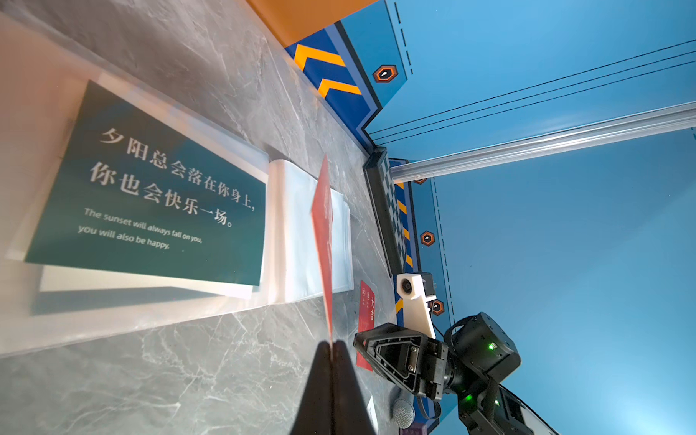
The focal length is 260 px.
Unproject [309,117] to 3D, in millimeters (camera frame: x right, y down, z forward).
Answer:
(-62, -149, 400)

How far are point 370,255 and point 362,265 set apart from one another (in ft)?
0.206

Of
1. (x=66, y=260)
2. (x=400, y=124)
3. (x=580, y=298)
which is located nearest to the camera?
(x=66, y=260)

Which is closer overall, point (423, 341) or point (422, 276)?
point (423, 341)

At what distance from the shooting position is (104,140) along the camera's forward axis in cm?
13.0

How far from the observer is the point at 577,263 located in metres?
0.700

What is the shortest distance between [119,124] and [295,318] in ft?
0.797

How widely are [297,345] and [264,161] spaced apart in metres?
0.200

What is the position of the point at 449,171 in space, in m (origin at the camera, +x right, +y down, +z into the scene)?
(0.325, -0.142, 0.851)

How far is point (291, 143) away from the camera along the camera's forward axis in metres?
0.343

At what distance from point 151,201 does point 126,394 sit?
105 millimetres

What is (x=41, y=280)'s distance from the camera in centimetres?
10.8

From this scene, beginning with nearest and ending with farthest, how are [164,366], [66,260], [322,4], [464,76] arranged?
[66,260] → [164,366] → [322,4] → [464,76]

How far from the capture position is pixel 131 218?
137mm

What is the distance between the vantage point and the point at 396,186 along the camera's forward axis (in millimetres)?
925

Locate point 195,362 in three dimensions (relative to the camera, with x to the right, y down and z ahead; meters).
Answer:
(-0.111, 0.099, 0.185)

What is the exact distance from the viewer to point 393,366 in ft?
1.113

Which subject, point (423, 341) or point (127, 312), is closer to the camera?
point (127, 312)

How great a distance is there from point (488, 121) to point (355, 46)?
425 mm

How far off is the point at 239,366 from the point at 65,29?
245 mm

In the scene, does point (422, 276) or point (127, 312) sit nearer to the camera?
point (127, 312)

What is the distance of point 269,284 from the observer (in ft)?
0.799

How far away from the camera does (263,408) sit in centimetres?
24.2
